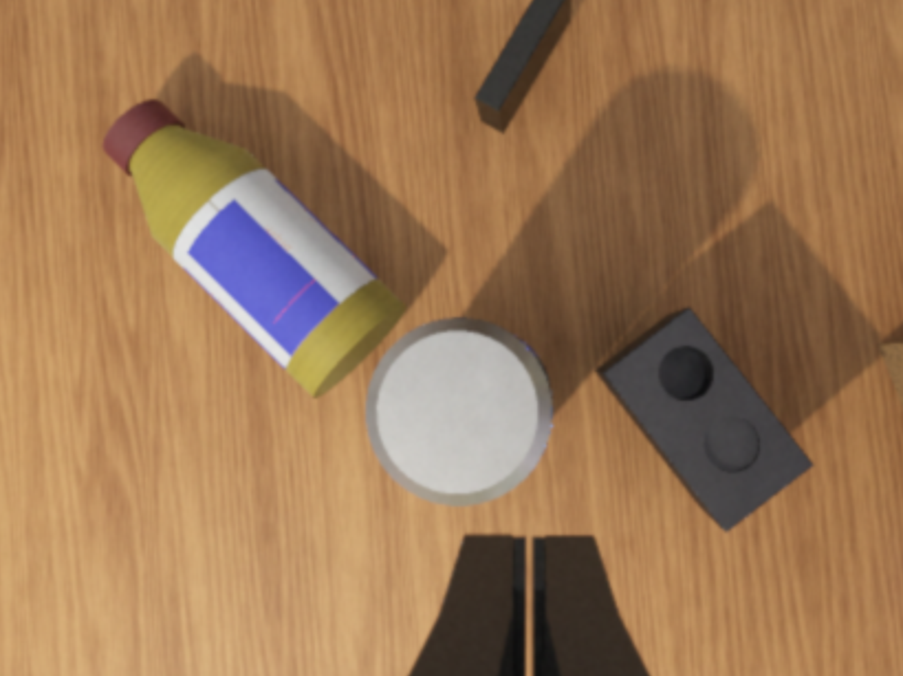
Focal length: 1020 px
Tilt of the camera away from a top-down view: 6°
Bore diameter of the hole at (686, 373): 19 mm
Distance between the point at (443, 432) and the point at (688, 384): 121 mm
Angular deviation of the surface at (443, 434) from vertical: 90°
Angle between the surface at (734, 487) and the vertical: 90°
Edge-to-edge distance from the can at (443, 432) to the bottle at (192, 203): 19 mm
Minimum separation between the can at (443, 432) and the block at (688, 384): 19 mm
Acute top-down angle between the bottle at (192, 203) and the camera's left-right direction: 44°
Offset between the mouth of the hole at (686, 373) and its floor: 21 mm
